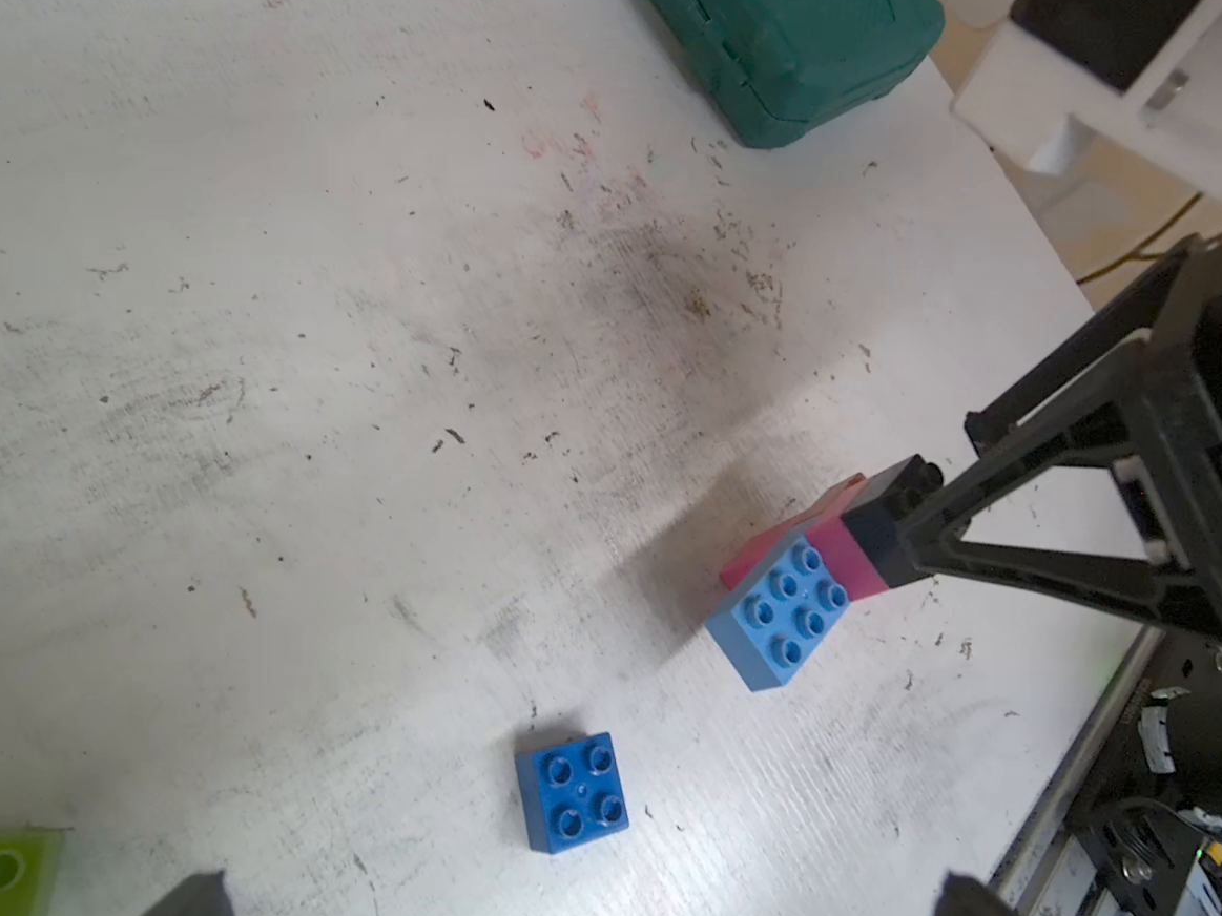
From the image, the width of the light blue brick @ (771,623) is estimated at 4 cm.
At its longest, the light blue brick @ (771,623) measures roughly 5 cm.
